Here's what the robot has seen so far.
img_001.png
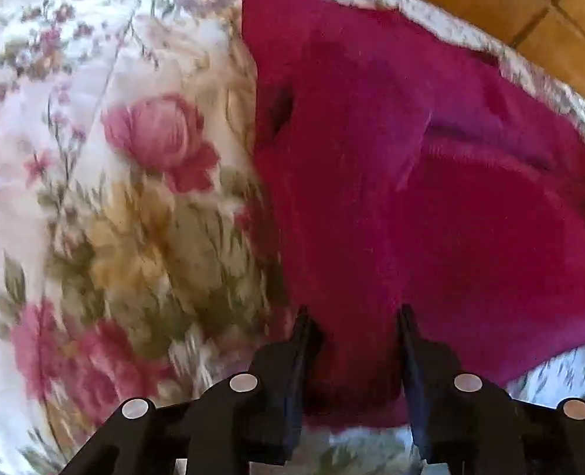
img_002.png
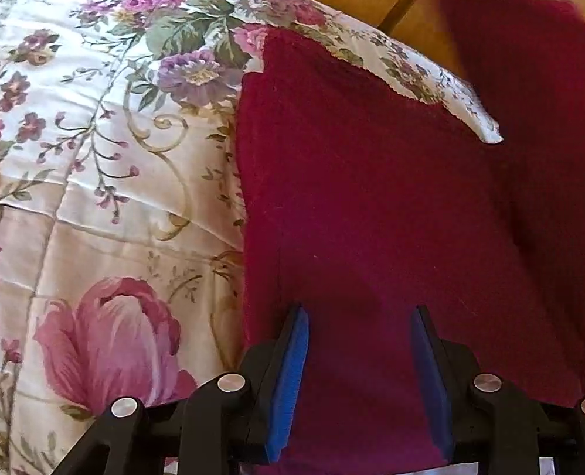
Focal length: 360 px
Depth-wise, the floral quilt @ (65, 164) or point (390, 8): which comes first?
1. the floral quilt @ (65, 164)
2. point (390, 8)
1
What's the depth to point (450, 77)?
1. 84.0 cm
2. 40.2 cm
2
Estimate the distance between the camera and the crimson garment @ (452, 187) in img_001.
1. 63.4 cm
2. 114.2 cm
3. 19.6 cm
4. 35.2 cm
3
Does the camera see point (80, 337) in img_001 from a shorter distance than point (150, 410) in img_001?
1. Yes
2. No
2
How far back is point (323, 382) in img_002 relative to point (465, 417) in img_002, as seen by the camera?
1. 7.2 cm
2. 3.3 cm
1
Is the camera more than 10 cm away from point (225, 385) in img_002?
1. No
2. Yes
1
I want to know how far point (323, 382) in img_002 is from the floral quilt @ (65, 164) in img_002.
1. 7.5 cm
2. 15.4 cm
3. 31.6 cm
2
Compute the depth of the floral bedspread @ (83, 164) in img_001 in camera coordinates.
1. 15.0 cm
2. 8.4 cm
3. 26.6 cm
1
